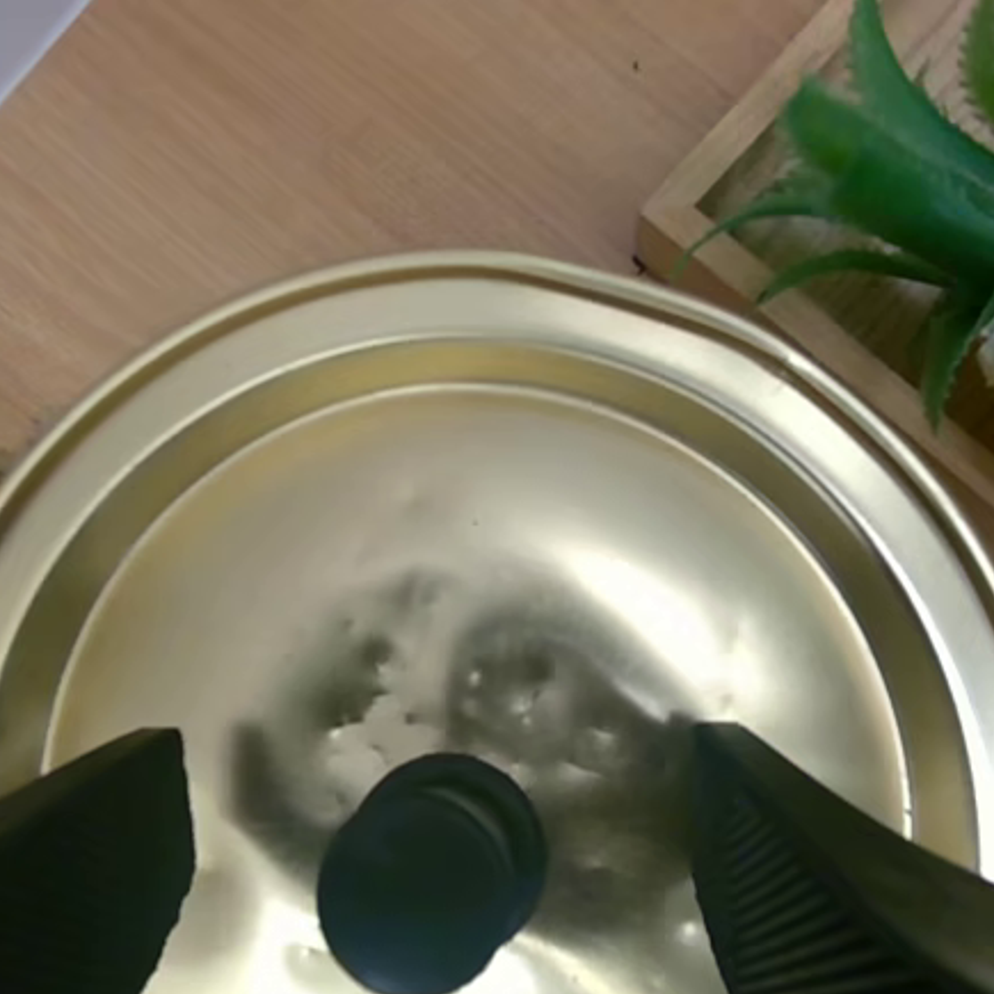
Confirm or deny: the black knob is wider than 4 cm.
no
Compute the real length of the black knob.
Approximately 3.2 cm.
Let me know the depth of the black knob.
I'd say 10.1 cm.
